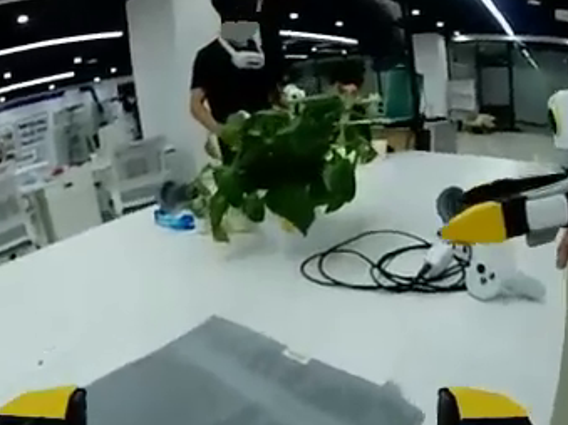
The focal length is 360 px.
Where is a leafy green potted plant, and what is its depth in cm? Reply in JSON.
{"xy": [297, 154], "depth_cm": 62.9}
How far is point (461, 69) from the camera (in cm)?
539.5
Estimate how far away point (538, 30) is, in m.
4.19
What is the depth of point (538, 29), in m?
4.17
